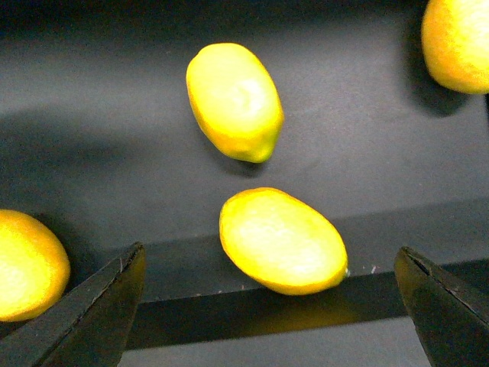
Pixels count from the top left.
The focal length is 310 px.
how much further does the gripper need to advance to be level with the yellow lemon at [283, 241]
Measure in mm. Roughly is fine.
55mm
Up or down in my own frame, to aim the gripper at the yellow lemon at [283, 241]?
down
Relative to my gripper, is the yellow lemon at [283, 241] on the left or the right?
right
